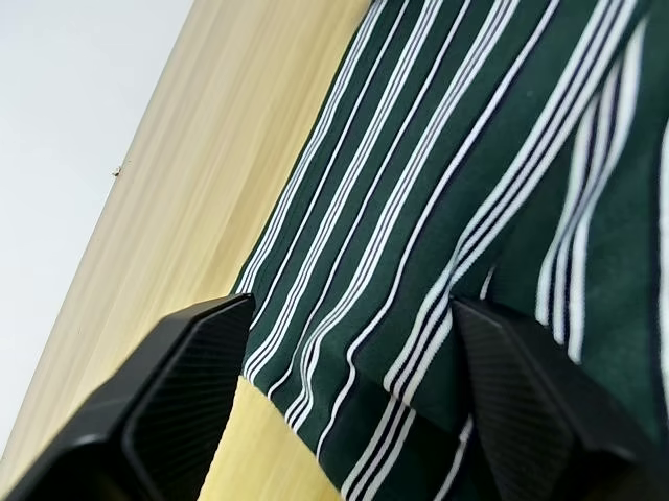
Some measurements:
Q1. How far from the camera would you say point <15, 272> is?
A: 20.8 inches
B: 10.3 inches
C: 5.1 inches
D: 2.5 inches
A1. A

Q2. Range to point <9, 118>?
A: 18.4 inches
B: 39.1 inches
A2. A

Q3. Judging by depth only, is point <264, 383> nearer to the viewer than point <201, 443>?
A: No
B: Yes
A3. A

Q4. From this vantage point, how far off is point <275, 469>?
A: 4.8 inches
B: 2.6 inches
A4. A

